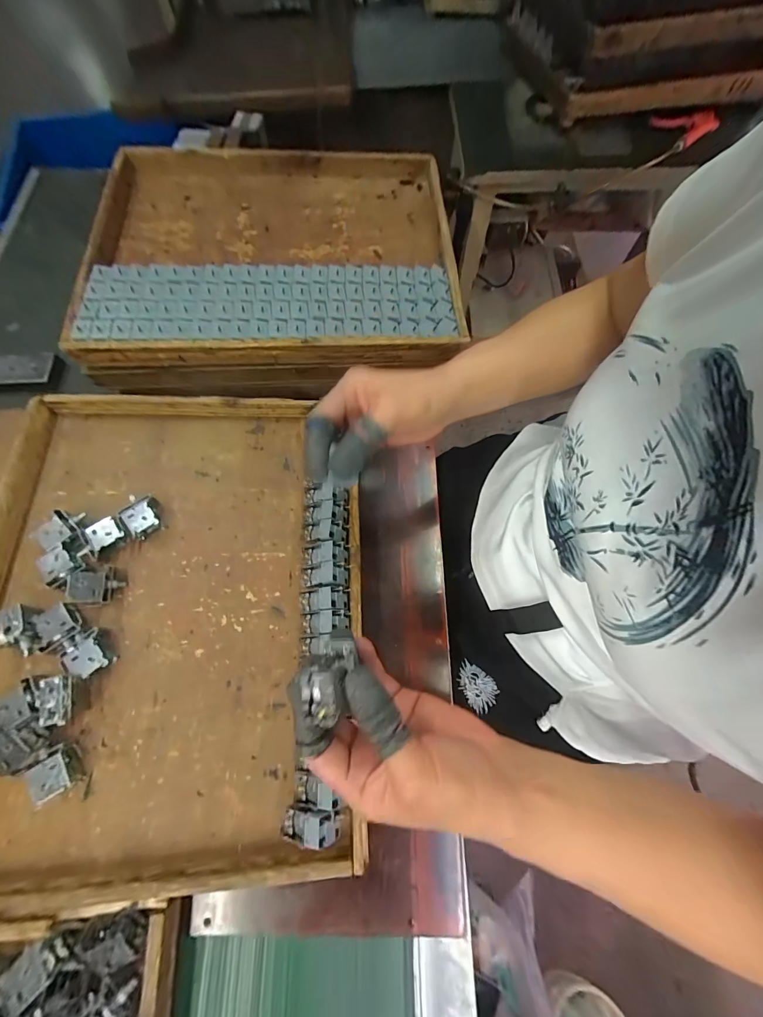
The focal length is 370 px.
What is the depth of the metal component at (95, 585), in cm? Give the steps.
Endpoints: (64, 587), (126, 585)
Physical size ~ 6.6 cm
Apparent size = sqrt((126 - 64)**2 + (587 - 585)**2) = 62 px
Distance = focal length * physical size / apparent size = 370 * 6.6 / 62 = 39.4 cm
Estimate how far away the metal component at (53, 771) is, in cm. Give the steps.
Endpoints: (27, 791), (80, 756)
Physical size ~ 5.8 cm
Apparent size = sqrt((80 - 27)**2 + (791 - 756)**2) = 64 px
Distance = focal length * physical size / apparent size = 370 * 5.8 / 64 = 33.5 cm
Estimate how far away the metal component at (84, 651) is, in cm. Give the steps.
Endpoints: (62, 667), (112, 642)
Physical size ~ 5.7 cm
Apparent size = sqrt((112 - 62)**2 + (667 - 642)**2) = 56 px
Distance = focal length * physical size / apparent size = 370 * 5.7 / 56 = 37.7 cm
